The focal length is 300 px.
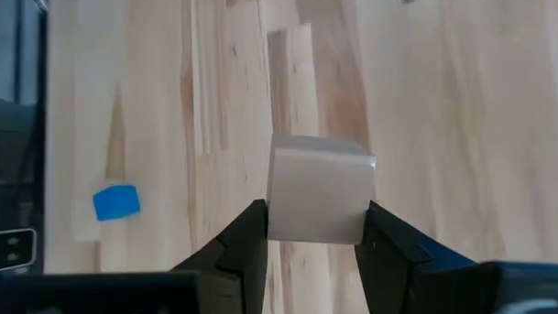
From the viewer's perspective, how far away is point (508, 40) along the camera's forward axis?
9.00 inches

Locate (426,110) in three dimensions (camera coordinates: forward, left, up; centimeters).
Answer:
(24.3, -12.1, 3.8)

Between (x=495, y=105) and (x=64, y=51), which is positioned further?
(x=64, y=51)

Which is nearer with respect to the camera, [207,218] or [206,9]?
[207,218]

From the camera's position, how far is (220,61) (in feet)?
1.020

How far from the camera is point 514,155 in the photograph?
0.723ft

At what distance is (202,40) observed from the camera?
1.052ft

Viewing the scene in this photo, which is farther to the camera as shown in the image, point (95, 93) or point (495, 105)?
point (95, 93)

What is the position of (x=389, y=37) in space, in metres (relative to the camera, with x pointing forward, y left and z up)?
(0.258, -0.097, 0.104)

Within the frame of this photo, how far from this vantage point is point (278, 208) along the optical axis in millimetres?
90

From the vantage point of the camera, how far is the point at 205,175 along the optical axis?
0.995ft

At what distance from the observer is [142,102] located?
339 mm

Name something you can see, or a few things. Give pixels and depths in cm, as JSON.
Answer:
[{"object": "plain tan wooden cube", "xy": [321, 189], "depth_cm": 8.8}]

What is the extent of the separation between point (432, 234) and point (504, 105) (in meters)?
0.114

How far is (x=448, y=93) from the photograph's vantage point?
239 mm

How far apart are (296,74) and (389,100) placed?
89 mm

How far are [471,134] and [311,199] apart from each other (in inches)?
7.98

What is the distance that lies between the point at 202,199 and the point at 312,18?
20.7 centimetres
